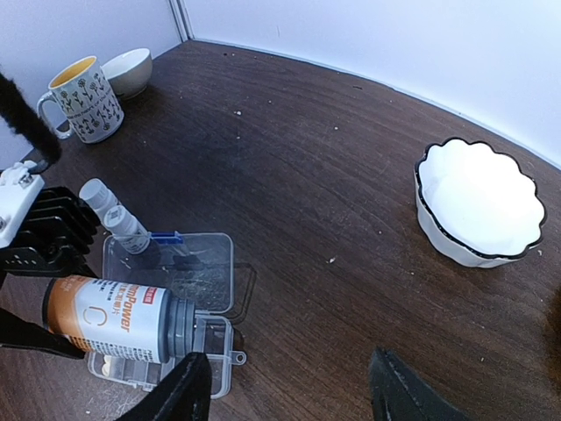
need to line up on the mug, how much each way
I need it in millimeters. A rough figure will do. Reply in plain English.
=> The alignment correction needed for the mug in the gripper's own frame is 291 millimeters to the left and 106 millimeters up.
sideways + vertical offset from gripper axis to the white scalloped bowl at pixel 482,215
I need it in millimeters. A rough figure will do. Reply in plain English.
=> The alignment correction needed for the white scalloped bowl at pixel 482,215 in the tool frame is 197 millimeters to the right and 21 millimeters down.
